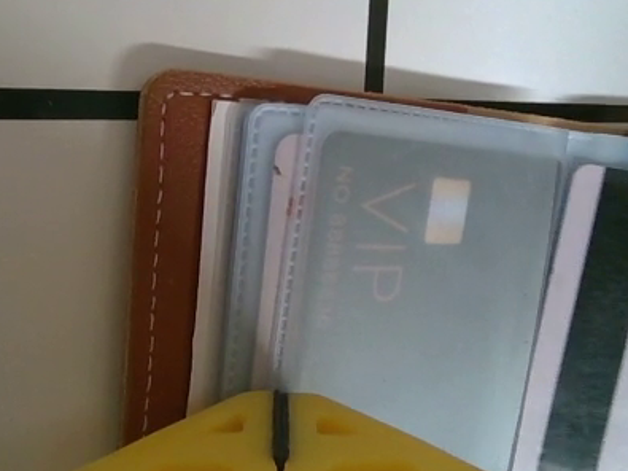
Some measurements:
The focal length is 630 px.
Q: Need to know the nearer one: the spot at pixel x=314, y=80 or the spot at pixel x=315, y=443.
A: spot at pixel x=315, y=443
Q: I need to know: is the spot at pixel x=26, y=131 over 20 centimeters from the camera? Answer yes or no.
A: no
Q: Can you tell how much farther the camera is from the spot at pixel x=496, y=301 than from the spot at pixel x=274, y=53? Report lengths in cm. Just the number.
A: 2.1
Q: What's the distance from my viewpoint to the grey VIP card at x=434, y=271? Report lengths in cm. Just the number.
A: 10.6
